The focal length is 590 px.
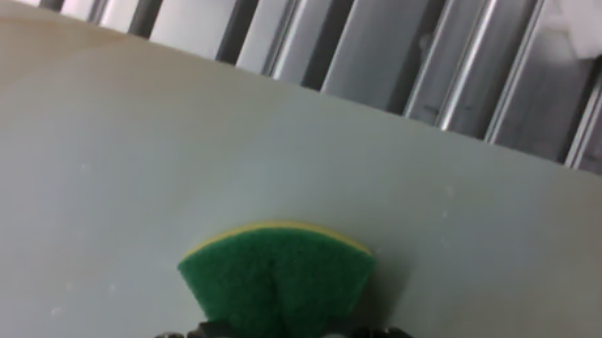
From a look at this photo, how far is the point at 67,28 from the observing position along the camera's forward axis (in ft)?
0.842

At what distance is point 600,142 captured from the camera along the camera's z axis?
27.1 centimetres

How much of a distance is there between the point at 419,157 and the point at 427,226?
0.103 feet

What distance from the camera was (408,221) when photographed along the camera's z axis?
267mm

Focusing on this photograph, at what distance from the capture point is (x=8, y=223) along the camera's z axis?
25.9 cm

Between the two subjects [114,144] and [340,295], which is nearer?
[340,295]

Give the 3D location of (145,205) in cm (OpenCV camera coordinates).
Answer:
(-6.9, 1.6, 26.2)

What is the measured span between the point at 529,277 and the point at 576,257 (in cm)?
2.3

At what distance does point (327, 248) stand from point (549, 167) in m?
0.135

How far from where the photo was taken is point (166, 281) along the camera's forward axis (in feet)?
0.866

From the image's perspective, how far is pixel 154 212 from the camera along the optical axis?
26.2 centimetres

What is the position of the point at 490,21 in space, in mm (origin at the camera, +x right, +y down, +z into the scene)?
(85, -66, 266)

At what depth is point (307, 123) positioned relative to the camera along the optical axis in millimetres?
264

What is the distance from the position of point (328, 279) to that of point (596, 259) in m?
0.155

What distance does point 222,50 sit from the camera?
0.262 meters

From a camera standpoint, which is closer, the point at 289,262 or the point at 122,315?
the point at 289,262

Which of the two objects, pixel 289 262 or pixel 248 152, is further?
pixel 248 152

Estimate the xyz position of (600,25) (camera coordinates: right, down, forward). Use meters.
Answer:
(0.123, -0.059, 0.246)

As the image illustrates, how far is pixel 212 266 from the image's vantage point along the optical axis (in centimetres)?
18.2

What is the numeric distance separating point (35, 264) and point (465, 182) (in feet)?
0.641

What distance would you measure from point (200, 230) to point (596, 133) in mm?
184
